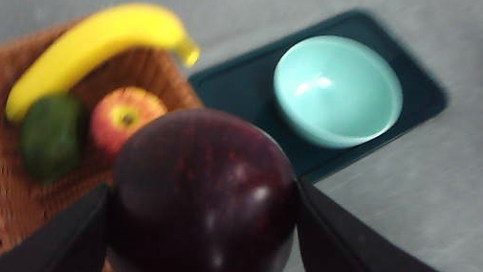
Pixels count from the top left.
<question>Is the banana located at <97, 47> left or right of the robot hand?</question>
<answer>left</answer>
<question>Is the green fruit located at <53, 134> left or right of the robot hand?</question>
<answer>left</answer>
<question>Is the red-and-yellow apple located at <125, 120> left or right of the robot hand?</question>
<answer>left</answer>
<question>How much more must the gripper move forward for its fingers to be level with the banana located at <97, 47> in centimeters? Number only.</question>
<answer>29</answer>
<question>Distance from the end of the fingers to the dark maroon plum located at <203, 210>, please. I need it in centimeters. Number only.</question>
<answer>2</answer>
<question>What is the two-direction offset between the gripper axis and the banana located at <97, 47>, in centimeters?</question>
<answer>left: 10, down: 3</answer>
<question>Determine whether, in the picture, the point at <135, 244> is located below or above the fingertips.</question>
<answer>below</answer>
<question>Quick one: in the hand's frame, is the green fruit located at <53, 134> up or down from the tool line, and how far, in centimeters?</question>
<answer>down: 10</answer>
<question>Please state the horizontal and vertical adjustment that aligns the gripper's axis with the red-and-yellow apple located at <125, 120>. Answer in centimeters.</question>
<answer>left: 7, down: 8</answer>
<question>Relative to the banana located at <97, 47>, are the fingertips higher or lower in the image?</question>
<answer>lower</answer>
